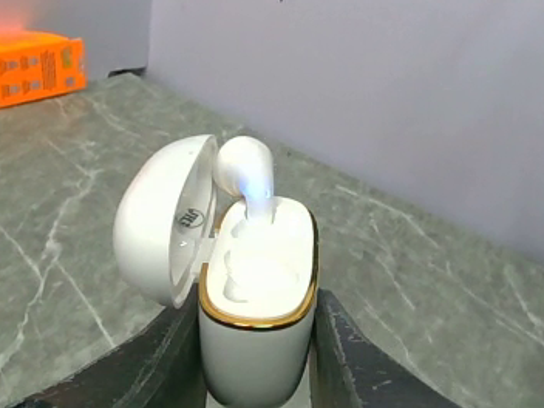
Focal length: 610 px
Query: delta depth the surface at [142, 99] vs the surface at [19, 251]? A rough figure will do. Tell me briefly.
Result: Estimated 33cm.
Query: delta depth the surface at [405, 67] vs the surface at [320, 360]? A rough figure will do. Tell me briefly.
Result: Estimated 63cm.
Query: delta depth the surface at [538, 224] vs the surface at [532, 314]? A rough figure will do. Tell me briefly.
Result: Estimated 12cm.
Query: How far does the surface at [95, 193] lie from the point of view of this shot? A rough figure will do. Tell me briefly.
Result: 64cm or so.
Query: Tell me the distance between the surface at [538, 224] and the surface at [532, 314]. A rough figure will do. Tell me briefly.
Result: Roughly 16cm in a straight line.
